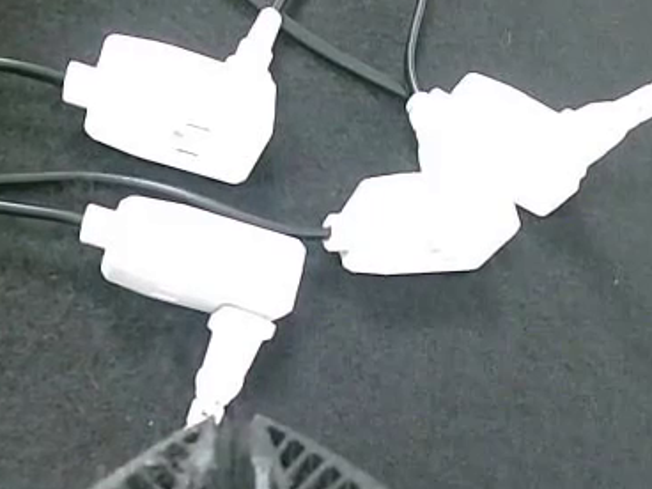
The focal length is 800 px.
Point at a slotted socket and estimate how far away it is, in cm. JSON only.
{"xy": [178, 103], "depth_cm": 20.7}
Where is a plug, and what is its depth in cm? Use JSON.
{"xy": [199, 256], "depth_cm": 19.2}
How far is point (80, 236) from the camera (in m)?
0.196
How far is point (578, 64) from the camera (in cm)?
29.8
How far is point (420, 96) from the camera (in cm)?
25.4
